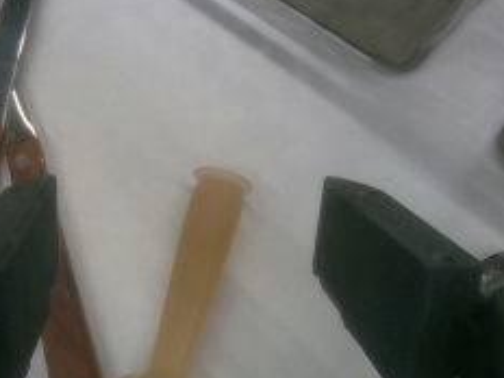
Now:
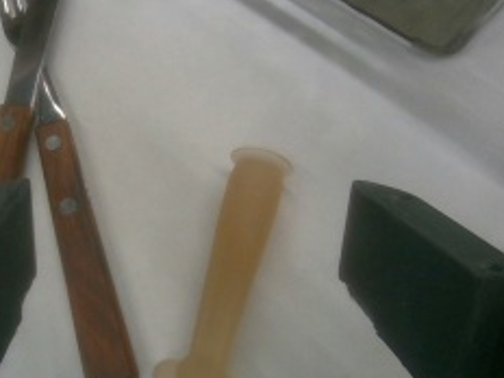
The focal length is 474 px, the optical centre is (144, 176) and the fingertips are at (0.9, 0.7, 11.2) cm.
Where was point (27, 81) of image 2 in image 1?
out of view
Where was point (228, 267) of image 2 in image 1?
[188, 283]
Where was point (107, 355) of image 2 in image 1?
[73, 370]
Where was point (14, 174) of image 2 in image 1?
out of view
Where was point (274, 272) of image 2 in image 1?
[233, 286]
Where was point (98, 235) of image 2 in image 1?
[66, 252]
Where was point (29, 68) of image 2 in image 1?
[0, 84]
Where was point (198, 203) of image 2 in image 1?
[163, 219]
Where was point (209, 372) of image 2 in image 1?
out of view
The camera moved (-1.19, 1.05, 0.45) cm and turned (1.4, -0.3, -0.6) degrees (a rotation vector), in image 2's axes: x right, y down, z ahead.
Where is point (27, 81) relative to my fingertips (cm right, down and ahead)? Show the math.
Match in image 1: out of view, so can't triangulate
Depth ≈ 19.2 cm
Right of the camera = (x - centre x) × depth / focal length = (27 - 144) × 19.2 / 474 = -4.7 cm
Down from the camera = (y - centre y) × depth / focal length = (81 - 176) × 19.2 / 474 = -3.8 cm
From the fingertips = (right, down, depth) - fingertips = (-4.7, -3.8, 19.2) - (0.9, 0.7, 11.2) = (-5.6, -4.5, 8.0) cm
If I closed now, would that point be between the fingertips? no
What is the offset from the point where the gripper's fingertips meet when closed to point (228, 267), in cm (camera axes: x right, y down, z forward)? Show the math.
Match in image 1: (188, 283)
Lens distortion: small
Corrected for the turn = (188, 283) rotated by (-1.4, 0.3, 0.6) degrees = (190, 296)
Parallax in x = 190 - 228 = -38 px
Pixels from centre = 190 - 144 = 46 px
Depth = (focal length × move right - pixels from centre × move ahead) / parallax = (474 × (-1.19) - 46 × 0.45) / (-38) = (-564.06 - 20.7) / (-38) = -584.76 / (-38) = 15.4 cm
Right of the camera = (x - centre x) × depth / focal length = (228 - 144) × 15.4 / 474 = 2.7 cm
Down from the camera = (y - centre y) × depth / focal length = (267 - 176) × 15.4 / 474 = 3.0 cm
From the fingertips = (right, down, depth) - fingertips = (2.7, 3.0, 15.4) - (0.9, 0.7, 11.2) = (1.8, 2.3, 4.2) cm
If I closed now, would that point be between the fingertips? no
